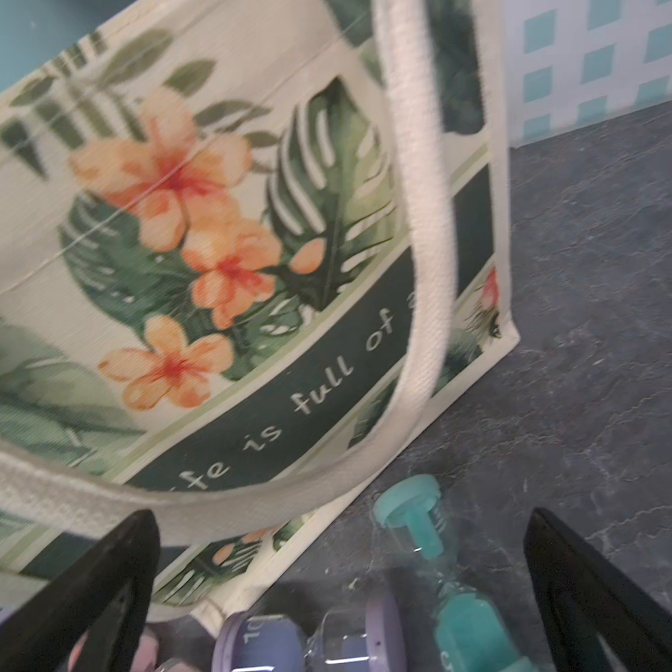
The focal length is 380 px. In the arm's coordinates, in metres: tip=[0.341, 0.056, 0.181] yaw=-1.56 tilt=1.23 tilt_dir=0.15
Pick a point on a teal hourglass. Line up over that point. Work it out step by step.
Teal hourglass: pixel (435, 570)
Where the gripper would land: (450, 628)
Offset right in the picture ≈ -0.004 m
Offset up in the picture ≈ 0.027 m
Picture right, in the arm's axes = (cos(yaw), sin(yaw)) = (cos(-1.56), sin(-1.56)) = (0.011, -1.000)
Picture up, in the arm's axes = (-sin(yaw), cos(yaw)) = (1.000, 0.011)
Move = offset right × picture right + offset up × picture up = -0.004 × (0.011, -1.000) + 0.027 × (1.000, 0.011) = (0.027, 0.004) m
Target = tip + move = (0.341, 0.056) + (0.027, 0.004) = (0.368, 0.060) m
Distance to move = √(0.027² + 0.004²) = 0.027 m
Lined up before moving (within 0.02 m)? 0.027 ≥ 0.02, so no
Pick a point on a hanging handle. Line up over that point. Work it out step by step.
Hanging handle: pixel (419, 232)
Where the gripper would land: (450, 628)
Offset right in the picture ≈ 0.033 m, after correcting for the viewing angle (in raw pixels, the point is left of the landing spot)
Offset up in the picture ≈ 0.094 m
Picture right, in the arm's axes = (cos(yaw), sin(yaw)) = (cos(-1.56), sin(-1.56)) = (0.011, -1.000)
Picture up, in the arm's axes = (-sin(yaw), cos(yaw)) = (1.000, 0.011)
Move = offset right × picture right + offset up × picture up = 0.033 × (0.011, -1.000) + 0.094 × (1.000, 0.011) = (0.094, -0.032) m
Target = tip + move = (0.341, 0.056) + (0.094, -0.032) = (0.435, 0.024) m
Distance to move = √(0.094² + (-0.032)²) = 0.099 m
Lined up before moving (within 0.02 m)? 0.099 ≥ 0.02, so no
